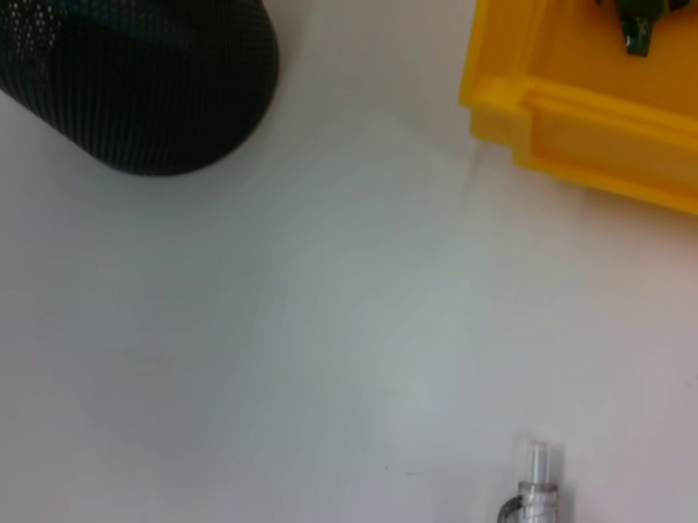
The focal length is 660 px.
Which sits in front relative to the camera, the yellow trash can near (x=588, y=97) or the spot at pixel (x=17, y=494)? The yellow trash can near (x=588, y=97) is nearer the lens.
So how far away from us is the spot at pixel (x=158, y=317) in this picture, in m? I'd estimate 0.218 meters.
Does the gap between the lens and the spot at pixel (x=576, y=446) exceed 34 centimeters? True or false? false
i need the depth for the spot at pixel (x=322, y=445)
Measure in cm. I'd say 20.3 centimeters.
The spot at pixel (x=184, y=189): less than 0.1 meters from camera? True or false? false
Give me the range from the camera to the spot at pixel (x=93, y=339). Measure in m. 0.220 meters from the camera.
